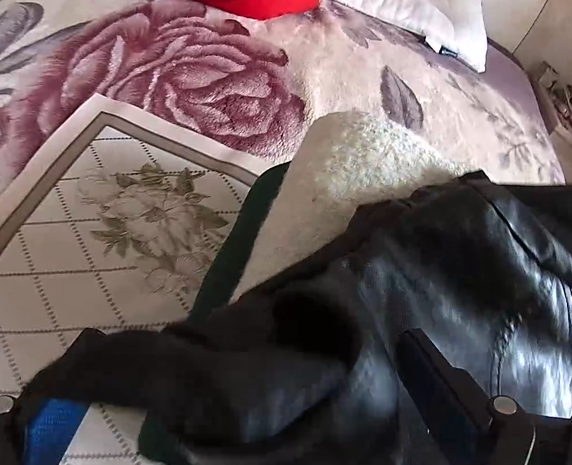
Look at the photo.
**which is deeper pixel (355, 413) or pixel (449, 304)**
pixel (449, 304)

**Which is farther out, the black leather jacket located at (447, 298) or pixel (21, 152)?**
pixel (21, 152)

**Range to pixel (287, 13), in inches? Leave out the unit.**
22.9

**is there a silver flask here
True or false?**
false

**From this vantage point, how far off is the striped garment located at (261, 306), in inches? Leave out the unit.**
no striped garment in this image

